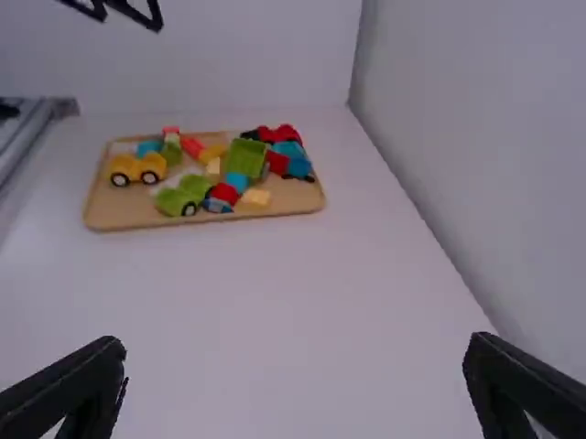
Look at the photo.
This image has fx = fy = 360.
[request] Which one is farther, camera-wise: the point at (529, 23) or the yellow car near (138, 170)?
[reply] I'd go with the yellow car near (138, 170).
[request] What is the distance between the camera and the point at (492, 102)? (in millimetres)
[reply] 451 mm or so.
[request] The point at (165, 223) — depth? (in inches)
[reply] Around 21.2 in.
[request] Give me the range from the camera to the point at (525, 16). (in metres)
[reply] It's about 0.394 m away.
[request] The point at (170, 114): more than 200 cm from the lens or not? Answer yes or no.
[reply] no
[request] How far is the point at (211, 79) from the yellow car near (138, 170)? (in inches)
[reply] Looks like 12.3 in.
